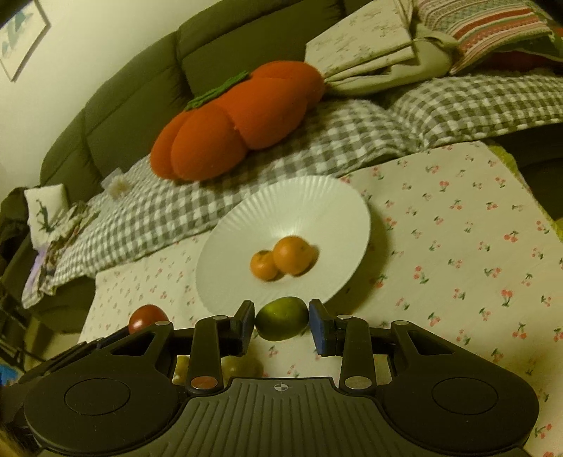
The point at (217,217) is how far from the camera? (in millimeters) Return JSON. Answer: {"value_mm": 412}
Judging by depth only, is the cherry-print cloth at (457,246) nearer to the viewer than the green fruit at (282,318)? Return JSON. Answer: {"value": false}
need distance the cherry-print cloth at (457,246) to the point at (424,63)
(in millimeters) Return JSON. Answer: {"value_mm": 366}
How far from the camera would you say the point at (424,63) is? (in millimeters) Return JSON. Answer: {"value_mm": 345}
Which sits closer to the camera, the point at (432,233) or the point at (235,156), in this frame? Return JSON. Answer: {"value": "point at (432,233)"}
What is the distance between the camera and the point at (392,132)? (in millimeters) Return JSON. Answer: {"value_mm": 343}
